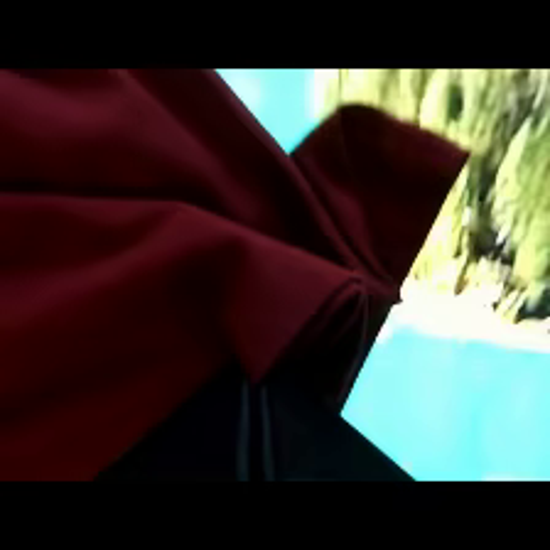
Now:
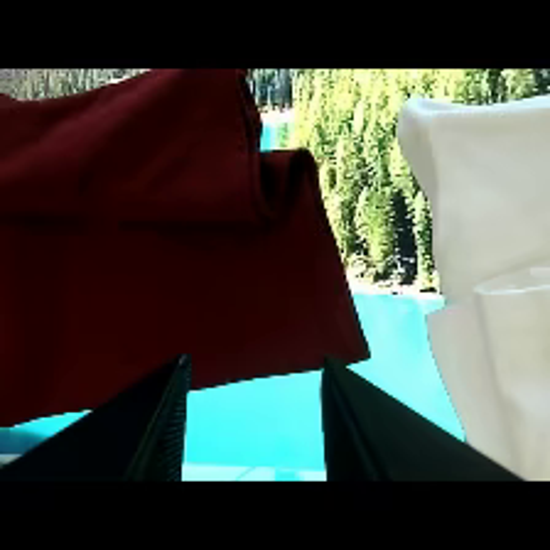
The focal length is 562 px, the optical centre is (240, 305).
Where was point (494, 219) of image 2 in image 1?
out of view
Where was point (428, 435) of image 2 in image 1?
on the gripper
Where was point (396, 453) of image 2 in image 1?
on the gripper
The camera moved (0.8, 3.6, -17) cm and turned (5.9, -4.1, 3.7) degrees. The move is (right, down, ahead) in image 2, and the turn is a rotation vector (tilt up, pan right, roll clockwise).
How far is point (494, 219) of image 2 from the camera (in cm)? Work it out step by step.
Match in image 1: out of view, so can't triangulate
Depth by eye ≈ 25.6 cm
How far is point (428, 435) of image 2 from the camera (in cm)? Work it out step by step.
Match in image 1: it moves with the camera, so can't triangulate
Depth by eye ≈ 14.7 cm
